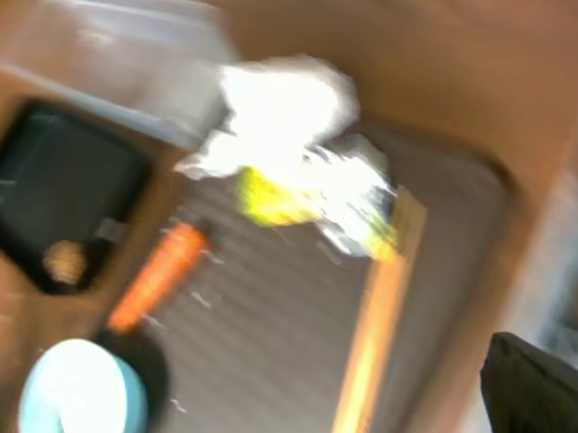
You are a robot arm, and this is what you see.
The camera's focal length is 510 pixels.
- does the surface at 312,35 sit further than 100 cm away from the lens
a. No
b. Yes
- a.
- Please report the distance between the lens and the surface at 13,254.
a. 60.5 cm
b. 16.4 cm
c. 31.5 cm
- a.
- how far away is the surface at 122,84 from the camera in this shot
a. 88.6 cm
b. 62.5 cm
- b.
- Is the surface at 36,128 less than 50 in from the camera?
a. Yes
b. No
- a.
